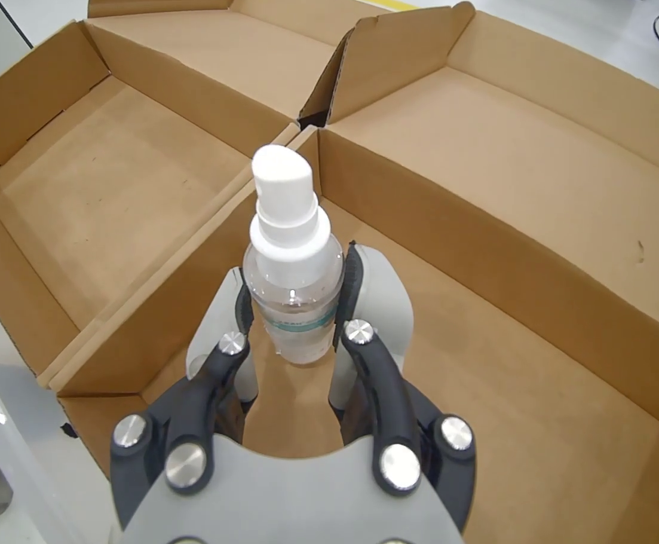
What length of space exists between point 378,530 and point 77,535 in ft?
0.776

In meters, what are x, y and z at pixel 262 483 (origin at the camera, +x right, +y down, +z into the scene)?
(-0.013, 0.042, 0.055)

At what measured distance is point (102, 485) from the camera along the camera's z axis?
0.167 meters

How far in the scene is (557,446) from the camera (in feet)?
0.555

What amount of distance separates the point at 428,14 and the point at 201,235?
9.39 inches

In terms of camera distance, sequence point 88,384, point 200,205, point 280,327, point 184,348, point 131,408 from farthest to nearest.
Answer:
point 200,205 > point 184,348 > point 131,408 > point 88,384 > point 280,327

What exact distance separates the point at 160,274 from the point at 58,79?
1.066 feet

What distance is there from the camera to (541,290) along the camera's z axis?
0.541ft

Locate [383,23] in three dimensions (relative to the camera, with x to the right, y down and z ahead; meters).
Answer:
(0.035, -0.157, 0.175)

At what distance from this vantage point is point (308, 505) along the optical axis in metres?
0.052

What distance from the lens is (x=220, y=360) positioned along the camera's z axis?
0.266ft

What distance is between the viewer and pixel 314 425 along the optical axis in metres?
0.177

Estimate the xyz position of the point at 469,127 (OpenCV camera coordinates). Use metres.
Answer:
(0.099, -0.103, 0.205)

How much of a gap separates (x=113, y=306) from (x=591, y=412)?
0.287 m

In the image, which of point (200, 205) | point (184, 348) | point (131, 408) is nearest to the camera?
point (131, 408)

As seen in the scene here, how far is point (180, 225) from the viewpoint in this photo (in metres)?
0.232

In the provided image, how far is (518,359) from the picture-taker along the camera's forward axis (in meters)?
0.188

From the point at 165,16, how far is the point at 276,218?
0.396 meters

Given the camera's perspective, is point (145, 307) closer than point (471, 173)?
Yes

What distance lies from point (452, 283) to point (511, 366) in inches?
2.49

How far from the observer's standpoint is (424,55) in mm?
235

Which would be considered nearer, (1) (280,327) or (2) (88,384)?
(1) (280,327)

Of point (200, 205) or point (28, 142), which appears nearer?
point (200, 205)
